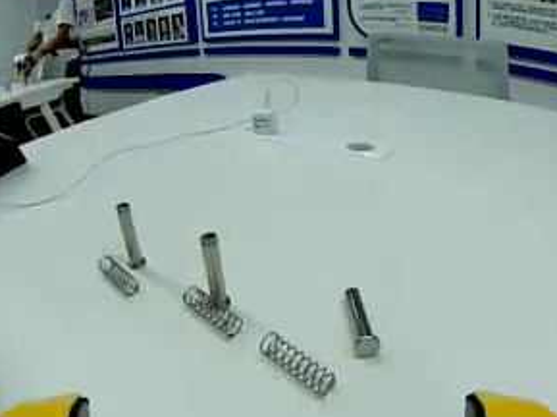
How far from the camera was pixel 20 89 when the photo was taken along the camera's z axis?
2.122 m

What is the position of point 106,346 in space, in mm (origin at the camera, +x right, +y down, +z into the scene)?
(-118, 95, 252)

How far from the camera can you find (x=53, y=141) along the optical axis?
0.770 meters

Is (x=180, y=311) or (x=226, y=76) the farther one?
(x=226, y=76)

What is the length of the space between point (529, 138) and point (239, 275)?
600 mm

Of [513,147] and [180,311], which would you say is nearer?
[180,311]

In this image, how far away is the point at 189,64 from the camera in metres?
3.138

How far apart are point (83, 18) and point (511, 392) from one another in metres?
4.793

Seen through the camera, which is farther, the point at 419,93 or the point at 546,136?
the point at 419,93

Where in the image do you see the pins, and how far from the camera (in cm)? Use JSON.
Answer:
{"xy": [211, 269], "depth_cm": 27.2}

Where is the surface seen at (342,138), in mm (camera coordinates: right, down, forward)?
(102, -113, 640)

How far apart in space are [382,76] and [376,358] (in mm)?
1045

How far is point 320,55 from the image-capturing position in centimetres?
243.2

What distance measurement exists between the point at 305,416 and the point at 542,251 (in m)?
0.268

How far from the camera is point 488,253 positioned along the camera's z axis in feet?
1.062

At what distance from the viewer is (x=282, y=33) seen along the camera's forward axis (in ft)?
8.263

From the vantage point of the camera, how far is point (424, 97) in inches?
36.33

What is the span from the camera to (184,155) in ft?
1.990
